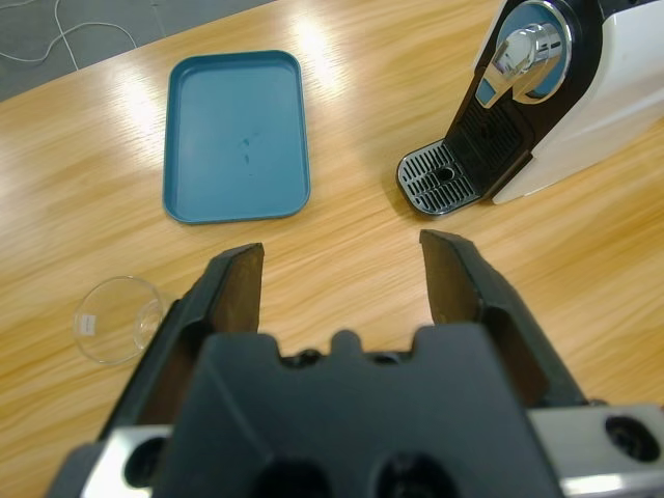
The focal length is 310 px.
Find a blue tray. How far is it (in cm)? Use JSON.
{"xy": [236, 160], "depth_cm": 37.3}
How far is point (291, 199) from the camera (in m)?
0.36
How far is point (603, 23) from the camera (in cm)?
16.3
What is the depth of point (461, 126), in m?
0.32
